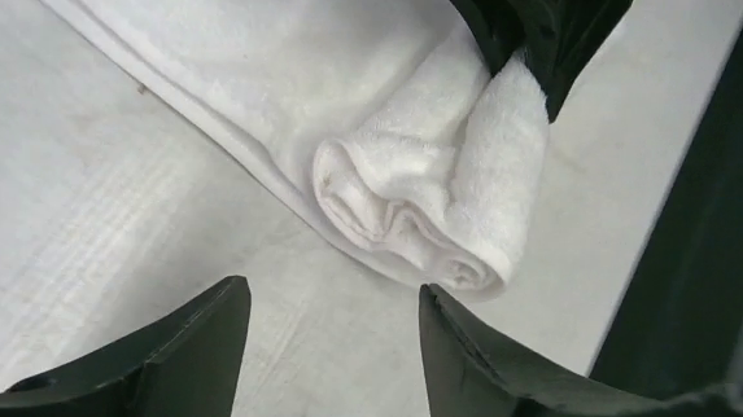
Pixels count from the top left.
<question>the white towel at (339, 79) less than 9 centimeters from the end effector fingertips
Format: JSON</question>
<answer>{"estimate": false}</answer>
